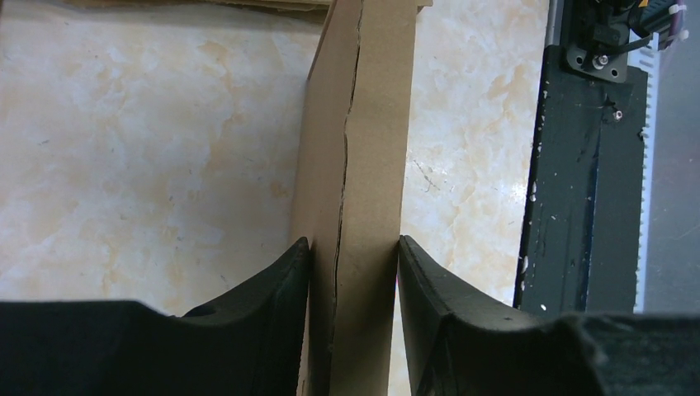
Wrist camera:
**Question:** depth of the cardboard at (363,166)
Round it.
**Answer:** 13 cm

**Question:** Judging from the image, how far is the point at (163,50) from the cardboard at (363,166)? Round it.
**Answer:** 21 cm

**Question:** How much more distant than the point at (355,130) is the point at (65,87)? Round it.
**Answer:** 11 cm

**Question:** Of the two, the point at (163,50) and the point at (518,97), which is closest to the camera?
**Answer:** The point at (163,50)

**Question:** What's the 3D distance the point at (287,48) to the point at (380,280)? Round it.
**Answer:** 22 cm

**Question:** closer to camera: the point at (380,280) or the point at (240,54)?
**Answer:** The point at (380,280)

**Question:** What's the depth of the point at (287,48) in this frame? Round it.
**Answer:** 28 cm

